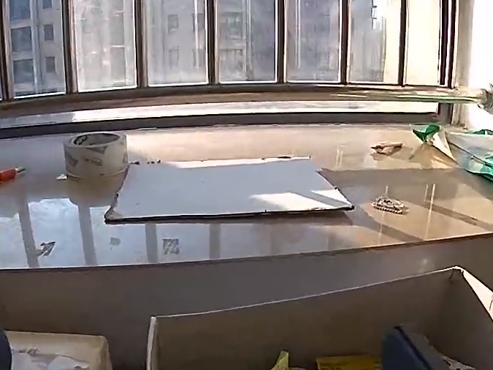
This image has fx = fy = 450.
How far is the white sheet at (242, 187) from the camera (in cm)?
57.8
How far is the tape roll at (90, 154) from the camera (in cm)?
67.5
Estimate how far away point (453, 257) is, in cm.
43.1
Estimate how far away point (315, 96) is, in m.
0.80
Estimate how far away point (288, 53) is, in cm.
79.3
